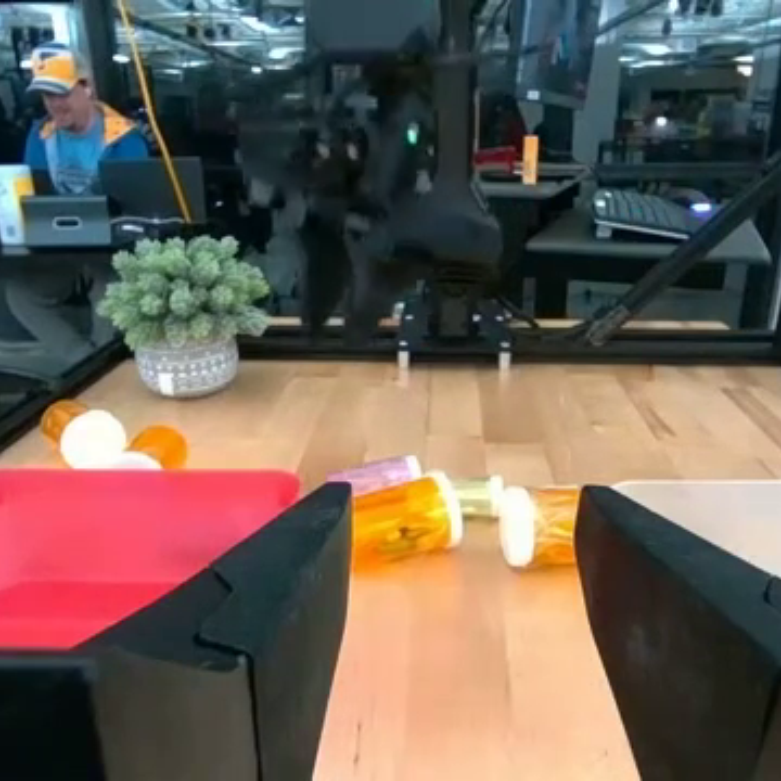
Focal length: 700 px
How far are the fingers' ends from the orange bottle at (406,517), in mm? -> around 301 millimetres
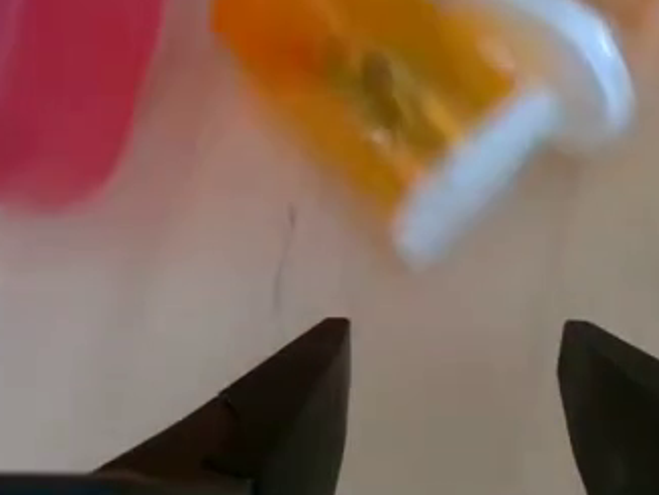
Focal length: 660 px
How far are the fingers' ends from the white cap at (560,39), in mm? -> around 66 millimetres
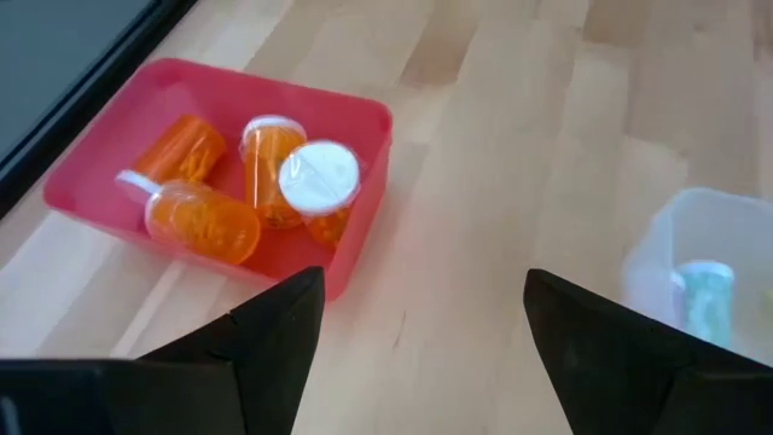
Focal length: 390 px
How far are the fingers' ends from the orange bottle at (274,134), in mm? -> around 192 millimetres
